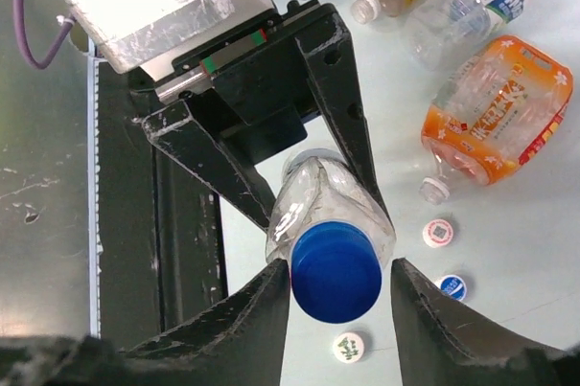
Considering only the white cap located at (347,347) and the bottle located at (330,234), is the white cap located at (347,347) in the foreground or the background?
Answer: the background
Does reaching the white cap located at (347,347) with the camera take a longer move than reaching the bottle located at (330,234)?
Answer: yes
